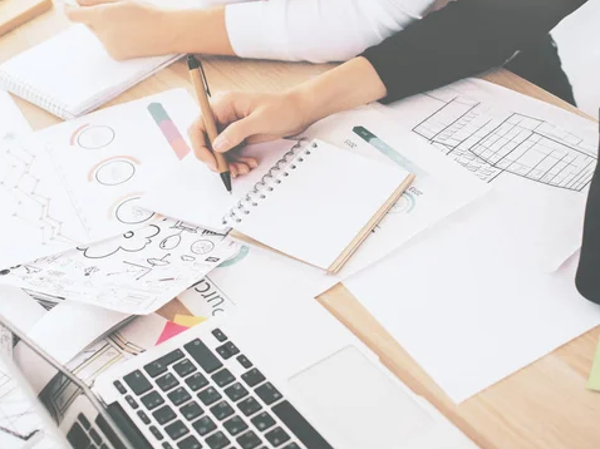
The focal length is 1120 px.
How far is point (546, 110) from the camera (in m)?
1.077
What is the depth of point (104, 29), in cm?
119.7
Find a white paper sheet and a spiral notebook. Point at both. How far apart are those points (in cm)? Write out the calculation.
White paper sheet: at (472, 305), depth ≈ 91.0 cm
Spiral notebook: at (289, 200), depth ≈ 100.3 cm
Offset in the image plane ≈ 17.4 cm
Depth offset = 100.3 − 91.0 = 9.3 cm
Distance = √(offset in the image plane² + depth offset²) = √(17.4² + 9.3²) = 19.7 cm
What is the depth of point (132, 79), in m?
1.171
